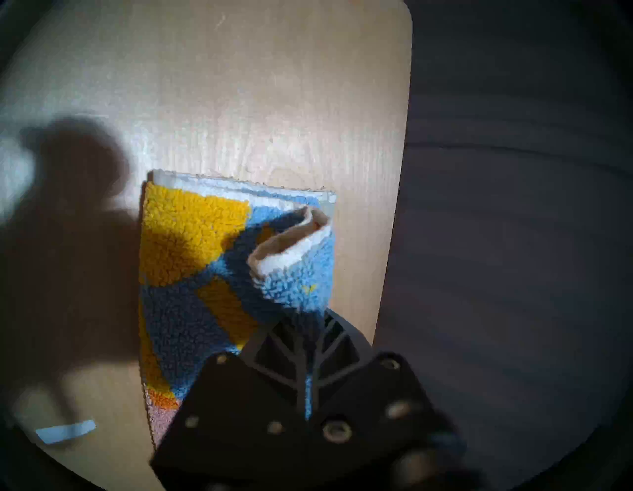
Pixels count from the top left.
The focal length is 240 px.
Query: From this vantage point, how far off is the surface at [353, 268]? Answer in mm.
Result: ~271 millimetres
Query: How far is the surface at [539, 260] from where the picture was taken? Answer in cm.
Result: ~57.8 centimetres
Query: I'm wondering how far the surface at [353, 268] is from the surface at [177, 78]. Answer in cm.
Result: ~22.9 centimetres
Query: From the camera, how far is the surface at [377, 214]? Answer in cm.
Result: ~28.1 centimetres
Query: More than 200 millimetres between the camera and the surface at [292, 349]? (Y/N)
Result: N
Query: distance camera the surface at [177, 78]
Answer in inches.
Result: ~4.1 inches
